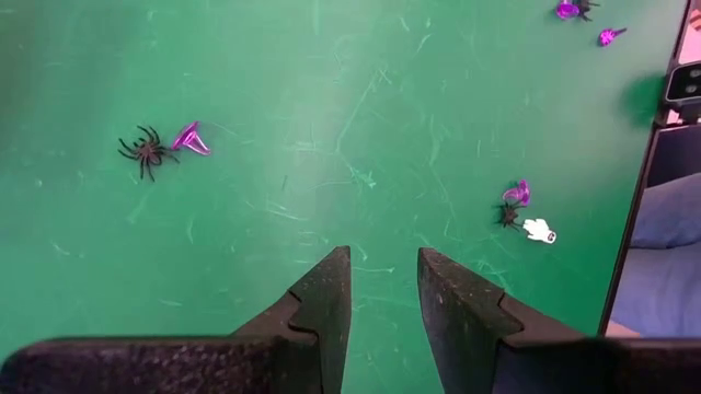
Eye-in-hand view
The separation between the fingertips and the black spider @ (147, 152) measures 19 cm.
The separation between the fingertips and the purple witch hat @ (188, 138) measures 18 cm.
The separation between the fingertips and the purple trinket @ (607, 36) measures 40 cm.
